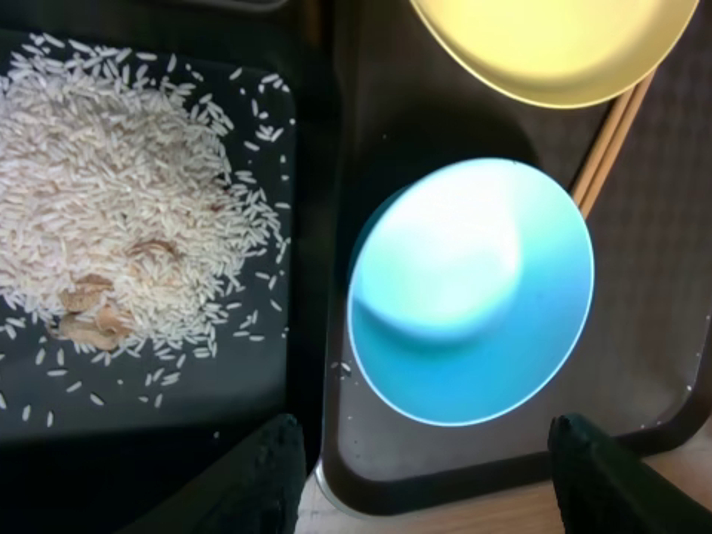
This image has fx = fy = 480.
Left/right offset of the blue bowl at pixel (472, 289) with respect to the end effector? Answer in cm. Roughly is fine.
3 to the right
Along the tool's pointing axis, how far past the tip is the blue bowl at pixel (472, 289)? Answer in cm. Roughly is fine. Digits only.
15
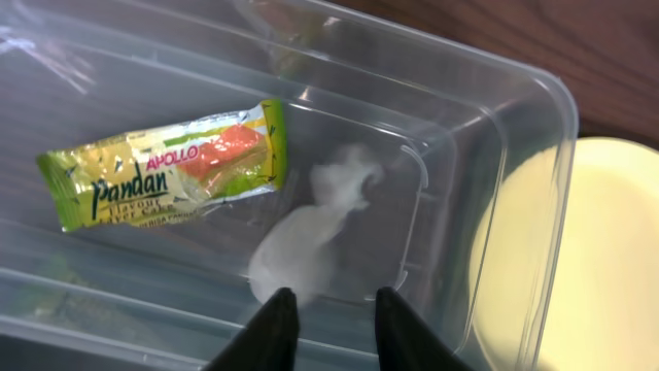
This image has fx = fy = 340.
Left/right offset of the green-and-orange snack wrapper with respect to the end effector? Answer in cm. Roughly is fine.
9 to the left
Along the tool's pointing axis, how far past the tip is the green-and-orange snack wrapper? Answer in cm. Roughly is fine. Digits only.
10
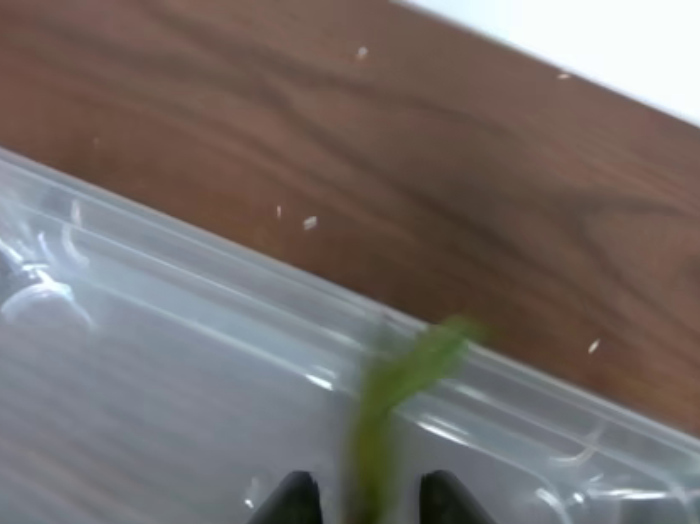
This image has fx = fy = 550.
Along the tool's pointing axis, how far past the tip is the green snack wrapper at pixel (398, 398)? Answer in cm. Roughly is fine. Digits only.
15
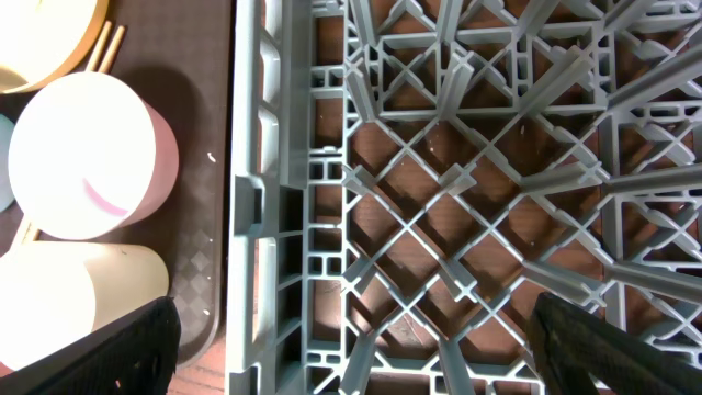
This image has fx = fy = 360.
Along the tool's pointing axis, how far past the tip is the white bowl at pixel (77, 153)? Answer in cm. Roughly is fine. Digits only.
20
